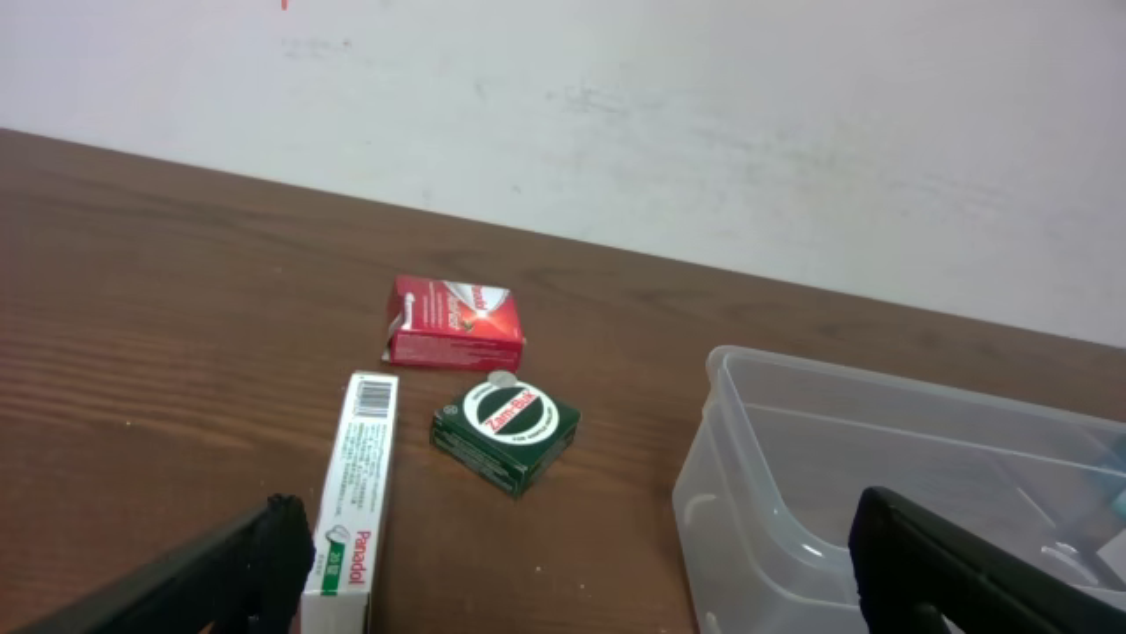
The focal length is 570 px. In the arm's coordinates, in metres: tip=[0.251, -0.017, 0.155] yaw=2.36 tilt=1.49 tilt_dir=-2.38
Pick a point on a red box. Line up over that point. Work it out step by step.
Red box: pixel (454, 323)
Spot straight below the gripper: below the image
Error right in the image ≈ -0.041 m
Error up in the image ≈ 0.265 m
Image right, in the arm's axes = (cos(yaw), sin(yaw)) = (cos(2.36), sin(2.36)) = (-0.710, 0.704)
Image up, in the arm's axes = (-sin(yaw), cos(yaw)) = (-0.704, -0.710)
Move = error right * image right + error up * image up = -0.041 * (-0.710, 0.704) + 0.265 * (-0.704, -0.710) = (-0.157, -0.217) m
Target = tip + move = (0.251, -0.017) + (-0.157, -0.217) = (0.094, -0.234) m
Length of the move = sqrt((-0.157)^2 + (-0.217)^2) = 0.268 m
Lined up before moving (within 0.02 m)? 0.268 >= 0.02, so no
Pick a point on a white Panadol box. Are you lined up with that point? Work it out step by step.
White Panadol box: pixel (349, 520)
Spot straight below the gripper: below the image
Error right in the image ≈ -0.055 m
Error up in the image ≈ 0.085 m
Image right, in the arm's axes = (cos(yaw), sin(yaw)) = (cos(2.36), sin(2.36)) = (-0.710, 0.704)
Image up, in the arm's axes = (-sin(yaw), cos(yaw)) = (-0.704, -0.710)
Move = error right * image right + error up * image up = -0.055 * (-0.710, 0.704) + 0.085 * (-0.704, -0.710) = (-0.021, -0.099) m
Target = tip + move = (0.251, -0.017) + (-0.021, -0.099) = (0.230, -0.116) m
Length of the move = sqrt((-0.021)^2 + (-0.099)^2) = 0.101 m
Lined up (within 0.02 m)? 0.101 >= 0.02, so no
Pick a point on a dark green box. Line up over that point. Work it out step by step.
Dark green box: pixel (505, 428)
Spot straight below the gripper: below the image
Error right in the image ≈ 0.003 m
Error up in the image ≈ 0.179 m
Image right, in the arm's axes = (cos(yaw), sin(yaw)) = (cos(2.36), sin(2.36)) = (-0.710, 0.704)
Image up, in the arm's axes = (-sin(yaw), cos(yaw)) = (-0.704, -0.710)
Move = error right * image right + error up * image up = 0.003 * (-0.710, 0.704) + 0.179 * (-0.704, -0.710) = (-0.128, -0.125) m
Target = tip + move = (0.251, -0.017) + (-0.128, -0.125) = (0.123, -0.142) m
Length of the move = sqrt((-0.128)^2 + (-0.125)^2) = 0.179 m
Lined up before moving (within 0.02 m)? 0.179 >= 0.02, so no
